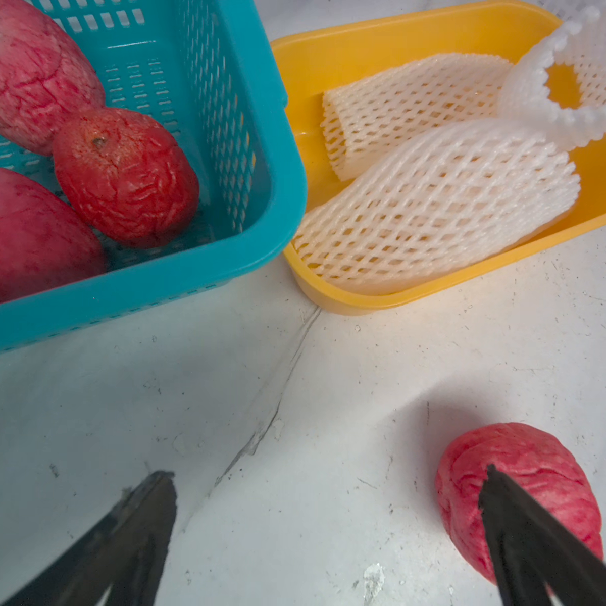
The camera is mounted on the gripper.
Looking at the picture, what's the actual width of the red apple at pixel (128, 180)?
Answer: That'd be about 6.0 cm.
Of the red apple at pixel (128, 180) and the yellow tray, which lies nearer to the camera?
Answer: The red apple, by the look of it.
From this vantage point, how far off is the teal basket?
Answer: I'd estimate 18.2 cm.
